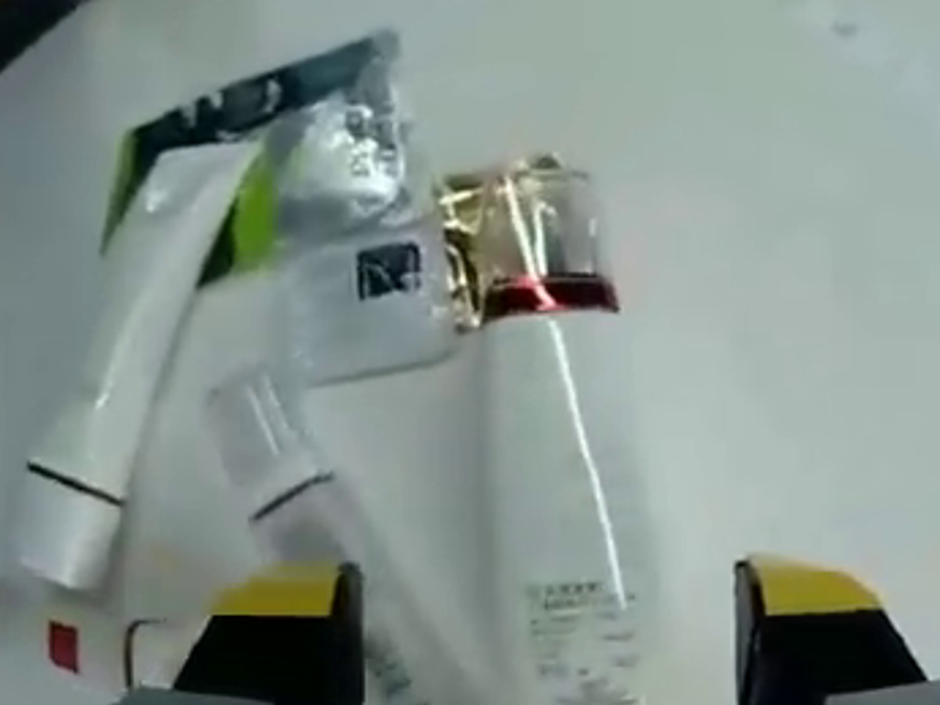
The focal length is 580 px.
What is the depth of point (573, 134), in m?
0.23
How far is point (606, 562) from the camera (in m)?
0.12
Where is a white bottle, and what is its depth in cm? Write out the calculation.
Position in the image: (570, 526)
Edge pixels: (486, 482), (638, 472)
Size in pixels = √((638 - 486)² + (482 - 472)²) = 152 px
Physical size ≈ 3.5 cm
Distance from the camera = focal length × physical size / size in pixels = 580 × 3.5 / 152 = 13.4 cm
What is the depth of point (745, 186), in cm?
21.5
